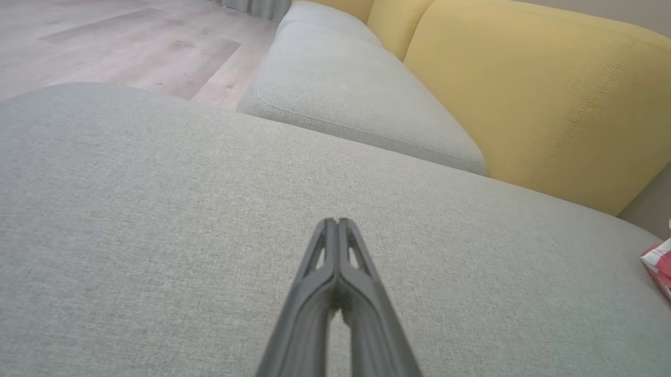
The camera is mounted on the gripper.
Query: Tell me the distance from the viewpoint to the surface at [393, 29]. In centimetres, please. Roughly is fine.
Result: 182
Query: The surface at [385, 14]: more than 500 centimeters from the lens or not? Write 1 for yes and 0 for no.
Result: 0
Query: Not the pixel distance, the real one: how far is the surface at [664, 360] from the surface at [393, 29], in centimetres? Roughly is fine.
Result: 187
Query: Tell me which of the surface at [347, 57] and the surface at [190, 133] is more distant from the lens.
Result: surface at [347, 57]
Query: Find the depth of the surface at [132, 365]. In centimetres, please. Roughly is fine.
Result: 16
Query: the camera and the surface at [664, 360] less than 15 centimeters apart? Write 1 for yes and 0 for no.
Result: 0
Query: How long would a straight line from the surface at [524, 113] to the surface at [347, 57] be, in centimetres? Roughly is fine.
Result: 52
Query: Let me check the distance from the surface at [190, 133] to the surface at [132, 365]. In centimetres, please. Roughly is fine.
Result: 25
